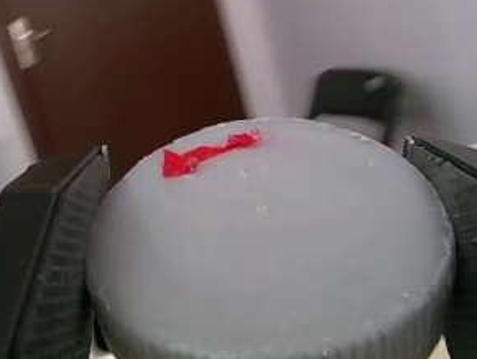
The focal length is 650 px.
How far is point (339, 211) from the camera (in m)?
0.086
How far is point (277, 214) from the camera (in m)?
0.087
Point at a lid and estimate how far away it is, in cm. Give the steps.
Position in the image: (268, 280)
Edges: (87, 271), (453, 271)
Apparent span = 453 − 87 = 366 px
Actual span ≈ 4.6 cm
Depth = focal length × actual span ÷ apparent span = 650 × 4.6 ÷ 366 = 8.2 cm
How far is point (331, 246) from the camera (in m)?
0.082
